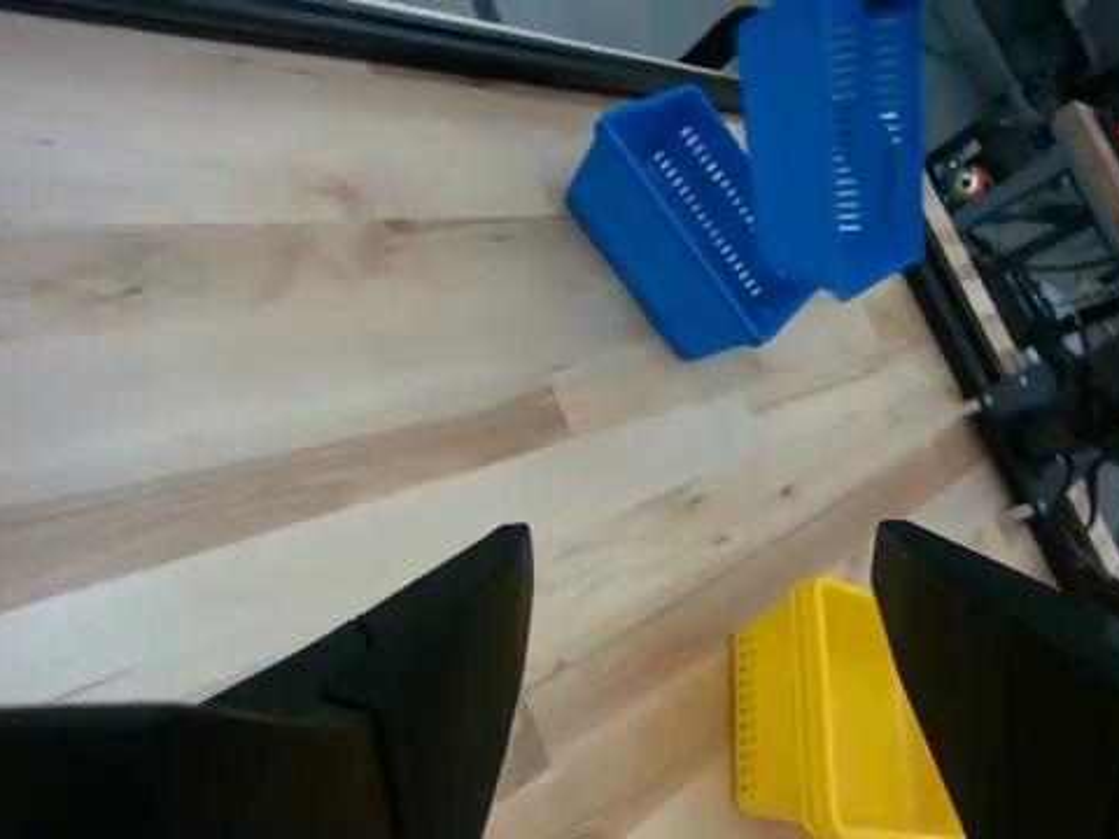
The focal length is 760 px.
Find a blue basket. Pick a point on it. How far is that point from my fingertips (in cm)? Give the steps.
Where the fingertips would meet: at (703, 559), depth ~ 11.0 cm
Blue basket: at (831, 50), depth ~ 34.3 cm
Ahead = object depth - fingertip depth = 34.3 - 11.0 = 23.3 cm
Right of the fingertips ~ 8.0 cm
Down from the fingertips ~ -19.2 cm
Distance = sqrt(ahead**2 + right**2 + down**2) = sqrt(23.3**2 + 8.0**2 + (-19.2)**2) = 31.2 cm
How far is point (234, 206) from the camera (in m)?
0.314
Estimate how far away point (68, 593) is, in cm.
23.3
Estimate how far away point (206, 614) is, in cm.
25.4
